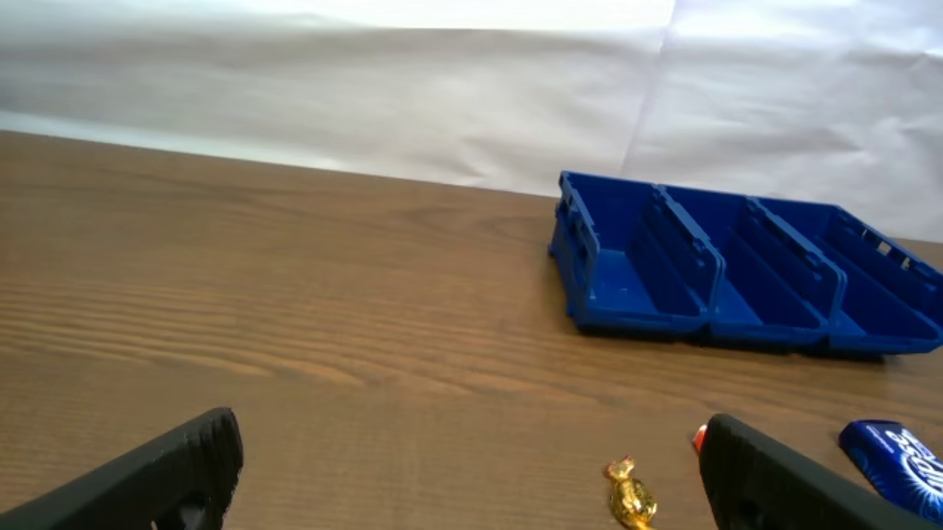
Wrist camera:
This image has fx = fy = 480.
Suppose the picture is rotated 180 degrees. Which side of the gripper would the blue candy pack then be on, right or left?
Left
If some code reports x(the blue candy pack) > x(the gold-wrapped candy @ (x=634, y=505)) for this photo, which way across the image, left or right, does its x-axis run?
Right
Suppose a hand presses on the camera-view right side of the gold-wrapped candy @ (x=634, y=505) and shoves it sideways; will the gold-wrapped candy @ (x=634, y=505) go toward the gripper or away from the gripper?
Toward the gripper
